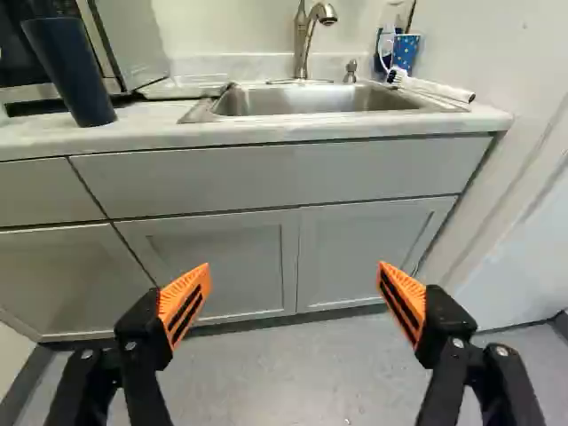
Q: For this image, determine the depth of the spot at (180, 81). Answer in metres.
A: 0.789 metres
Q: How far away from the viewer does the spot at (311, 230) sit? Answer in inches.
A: 23.4 inches
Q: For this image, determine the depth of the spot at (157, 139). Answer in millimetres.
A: 397 millimetres
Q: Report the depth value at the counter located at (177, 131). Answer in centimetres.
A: 39.6 centimetres
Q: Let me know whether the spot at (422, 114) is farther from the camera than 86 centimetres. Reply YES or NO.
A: NO
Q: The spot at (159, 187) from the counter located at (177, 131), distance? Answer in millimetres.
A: 138 millimetres
